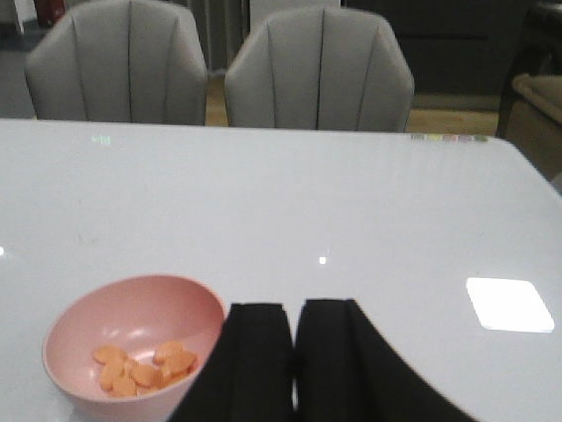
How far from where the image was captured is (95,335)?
1.324ft

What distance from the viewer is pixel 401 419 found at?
7.1cm

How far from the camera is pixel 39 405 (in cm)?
38.0

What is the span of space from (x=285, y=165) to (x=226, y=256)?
0.859 ft

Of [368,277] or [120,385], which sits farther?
[368,277]

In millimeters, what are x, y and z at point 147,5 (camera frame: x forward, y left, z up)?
(1336, 364, 560)

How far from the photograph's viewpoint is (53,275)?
0.521 meters

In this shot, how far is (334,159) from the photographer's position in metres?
0.798

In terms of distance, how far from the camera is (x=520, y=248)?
0.579 metres

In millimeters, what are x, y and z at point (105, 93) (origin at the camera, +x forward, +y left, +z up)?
(1382, 494, 330)

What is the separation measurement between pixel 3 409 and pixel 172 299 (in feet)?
0.482

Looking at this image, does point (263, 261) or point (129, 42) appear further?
point (129, 42)

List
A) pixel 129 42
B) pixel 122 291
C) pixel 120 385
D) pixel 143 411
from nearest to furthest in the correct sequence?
pixel 143 411, pixel 120 385, pixel 122 291, pixel 129 42

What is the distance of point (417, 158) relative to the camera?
2.643 feet

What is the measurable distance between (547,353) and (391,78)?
0.885 meters

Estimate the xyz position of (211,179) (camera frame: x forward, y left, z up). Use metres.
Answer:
(0.726, 0.103, 0.047)

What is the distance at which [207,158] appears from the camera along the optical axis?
2.606ft

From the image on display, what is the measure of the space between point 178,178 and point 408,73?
2.317ft

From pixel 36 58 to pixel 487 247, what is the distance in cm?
120.1

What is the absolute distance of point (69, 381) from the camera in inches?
14.05

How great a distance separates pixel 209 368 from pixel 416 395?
0.036 m

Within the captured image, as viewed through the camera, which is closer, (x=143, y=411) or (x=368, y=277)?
(x=143, y=411)

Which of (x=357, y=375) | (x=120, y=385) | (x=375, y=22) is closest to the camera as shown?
(x=357, y=375)
